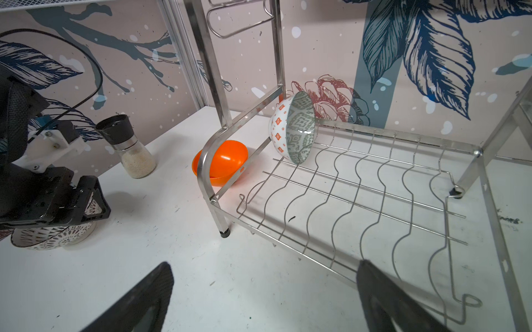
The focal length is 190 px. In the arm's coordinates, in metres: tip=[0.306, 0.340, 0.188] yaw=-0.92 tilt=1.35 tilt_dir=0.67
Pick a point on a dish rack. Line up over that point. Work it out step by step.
Dish rack: at (213, 72)
Going straight down, the gripper lands: below the picture
Error right in the picture ≈ -0.053 m
Error up in the picture ≈ 0.186 m
Picture right, in the arm's axes = (cos(yaw), sin(yaw)) = (cos(-0.92), sin(-0.92)) = (0.606, -0.796)
Picture up, in the arm's axes = (-sin(yaw), cos(yaw)) = (0.796, 0.606)
Move = error right × picture right + error up × picture up = -0.053 × (0.606, -0.796) + 0.186 × (0.796, 0.606) = (0.116, 0.155) m
Goal = tip + move = (0.306, 0.340) + (0.116, 0.155) = (0.422, 0.495) m
Length of the move = √(0.116² + 0.155²) = 0.194 m
Lined up already (within 0.02 m)? 0.194 ≥ 0.02, so no
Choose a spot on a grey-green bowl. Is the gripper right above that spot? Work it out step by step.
Grey-green bowl: at (296, 129)
Going straight down, the gripper lands: below the picture
Error right in the picture ≈ 0.059 m
Error up in the picture ≈ 0.293 m
Picture right, in the arm's axes = (cos(yaw), sin(yaw)) = (cos(-0.92), sin(-0.92)) = (0.606, -0.796)
Picture up, in the arm's axes = (-sin(yaw), cos(yaw)) = (0.796, 0.606)
Move = error right × picture right + error up × picture up = 0.059 × (0.606, -0.796) + 0.293 × (0.796, 0.606) = (0.269, 0.131) m
Goal = tip + move = (0.306, 0.340) + (0.269, 0.131) = (0.575, 0.471) m
Length of the move = √(0.269² + 0.131²) = 0.299 m
Lined up (within 0.02 m)? 0.299 ≥ 0.02, so no
